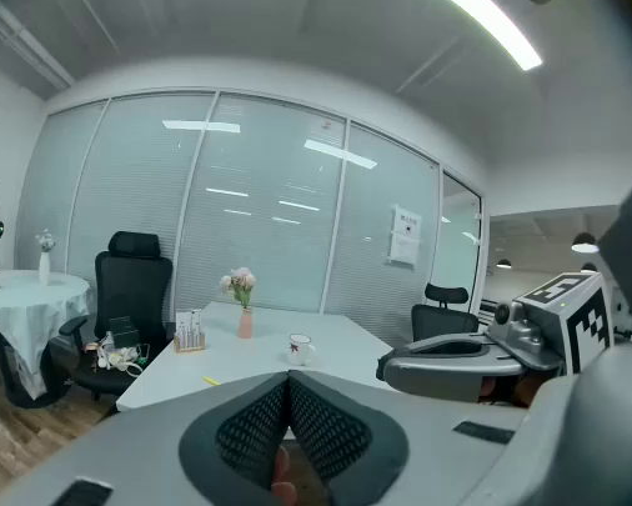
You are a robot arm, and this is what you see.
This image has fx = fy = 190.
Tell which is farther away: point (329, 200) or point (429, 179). Point (429, 179)
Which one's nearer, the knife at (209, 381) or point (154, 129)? The knife at (209, 381)
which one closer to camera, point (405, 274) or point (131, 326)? Point (131, 326)
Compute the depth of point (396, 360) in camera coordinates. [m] 0.13 metres
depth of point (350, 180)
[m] 1.52 metres
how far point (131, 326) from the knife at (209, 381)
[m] 0.85 metres
